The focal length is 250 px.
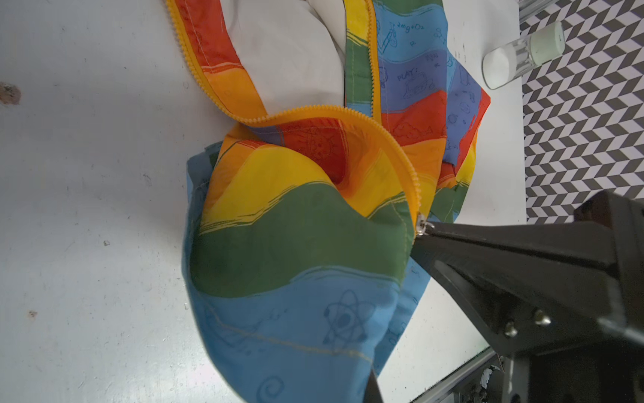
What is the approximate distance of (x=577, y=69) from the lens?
53.7cm

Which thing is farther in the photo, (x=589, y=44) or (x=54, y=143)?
(x=589, y=44)

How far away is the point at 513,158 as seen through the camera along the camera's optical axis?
0.576 metres

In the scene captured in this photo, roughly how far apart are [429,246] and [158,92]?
0.227m

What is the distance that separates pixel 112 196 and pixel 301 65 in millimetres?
192

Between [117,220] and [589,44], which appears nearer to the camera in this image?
[117,220]

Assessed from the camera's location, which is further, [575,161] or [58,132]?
[575,161]

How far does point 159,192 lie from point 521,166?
2.401 ft

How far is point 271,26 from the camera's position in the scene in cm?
26.0

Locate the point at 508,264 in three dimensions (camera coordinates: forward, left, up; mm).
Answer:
(98, -78, -25)

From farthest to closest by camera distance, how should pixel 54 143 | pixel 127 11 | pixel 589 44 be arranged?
pixel 589 44
pixel 127 11
pixel 54 143

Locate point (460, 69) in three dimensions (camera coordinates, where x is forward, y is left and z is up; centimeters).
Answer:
(39.7, -21.6, 19.0)

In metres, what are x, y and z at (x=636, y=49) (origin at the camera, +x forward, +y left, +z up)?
(0.465, -0.600, 0.276)

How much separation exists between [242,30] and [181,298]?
0.746 ft

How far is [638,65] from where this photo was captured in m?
0.462

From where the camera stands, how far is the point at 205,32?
0.778ft

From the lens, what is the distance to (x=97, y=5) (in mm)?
206

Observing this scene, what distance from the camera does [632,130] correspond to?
463mm

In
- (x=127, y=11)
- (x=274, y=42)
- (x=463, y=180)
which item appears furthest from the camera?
(x=463, y=180)

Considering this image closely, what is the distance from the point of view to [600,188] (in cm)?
49.4

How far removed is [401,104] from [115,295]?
302mm

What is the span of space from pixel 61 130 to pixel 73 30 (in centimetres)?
6.4

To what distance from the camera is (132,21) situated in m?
0.216
